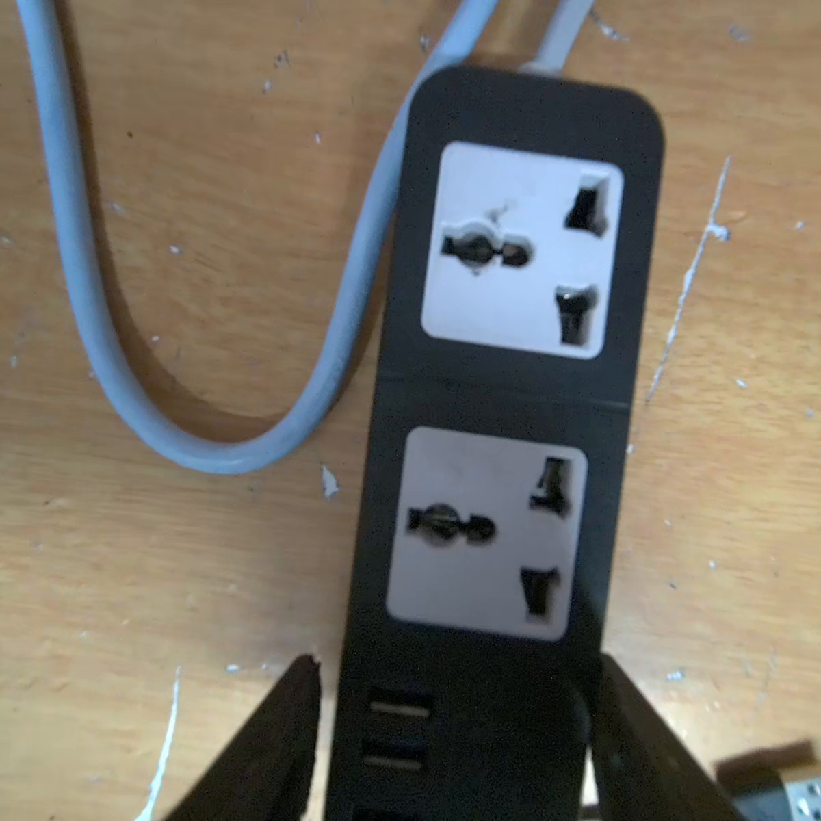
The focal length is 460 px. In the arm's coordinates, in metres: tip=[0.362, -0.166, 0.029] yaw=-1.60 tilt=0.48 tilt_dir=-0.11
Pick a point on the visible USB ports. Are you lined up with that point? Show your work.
Visible USB ports: pixel (401, 709)
Going straight down, the gripper lands at: (443, 676)
Offset right in the image ≈ -0.008 m
Offset up in the image ≈ 0.002 m
Image right, in the arm's axes = (cos(yaw), sin(yaw)) = (cos(-1.60), sin(-1.60)) = (-0.029, -1.000)
Image up, in the arm's axes = (-sin(yaw), cos(yaw)) = (1.000, -0.029)
Move = offset right × image right + offset up × image up = -0.008 × (-0.029, -1.000) + 0.002 × (1.000, -0.029) = (0.002, 0.008) m
Target = tip + move = (0.362, -0.166) + (0.002, 0.008) = (0.364, -0.158) m
Distance to move = √(0.002² + 0.008²) = 0.008 m
Lined up (within 0.02 m)? 0.008 < 0.02, so yes
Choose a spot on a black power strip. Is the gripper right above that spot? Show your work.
Black power strip: pixel (510, 397)
Going straight down, the gripper lands at: (443, 676)
Offset right in the image ≈ 0.011 m
Offset up in the image ≈ 0.053 m
Image right, in the arm's axes = (cos(yaw), sin(yaw)) = (cos(-1.60), sin(-1.60)) = (-0.029, -1.000)
Image up, in the arm's axes = (-sin(yaw), cos(yaw)) = (1.000, -0.029)
Move = offset right × image right + offset up × image up = 0.011 × (-0.029, -1.000) + 0.053 × (1.000, -0.029) = (0.053, -0.013) m
Target = tip + move = (0.362, -0.166) + (0.053, -0.013) = (0.415, -0.179) m
Distance to move = √(0.053² + (-0.013)²) = 0.055 m
Lined up (within 0.02 m)? 0.055 ≥ 0.02, so no
